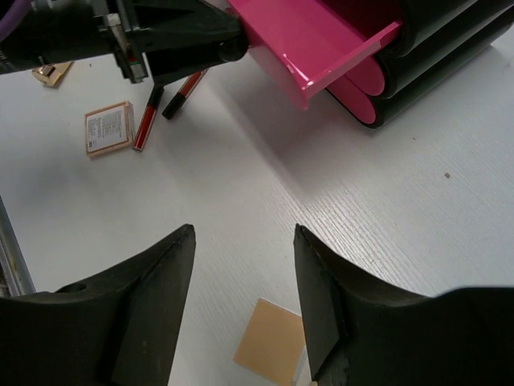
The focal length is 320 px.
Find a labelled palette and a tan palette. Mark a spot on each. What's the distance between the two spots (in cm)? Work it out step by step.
Labelled palette: pixel (108, 127), depth ≈ 43.8 cm
Tan palette: pixel (271, 344), depth ≈ 32.5 cm
Gap in the image plane ≈ 33.5 cm
Depth gap = 43.8 − 32.5 = 11.3 cm
Straight-line distance = √(gap in the image plane² + depth gap²) = √(33.5² + 11.3²) = 35.4 cm
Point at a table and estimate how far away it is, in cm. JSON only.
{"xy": [243, 234], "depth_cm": 36.8}
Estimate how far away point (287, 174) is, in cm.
38.1
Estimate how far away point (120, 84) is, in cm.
47.0
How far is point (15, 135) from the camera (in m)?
0.477
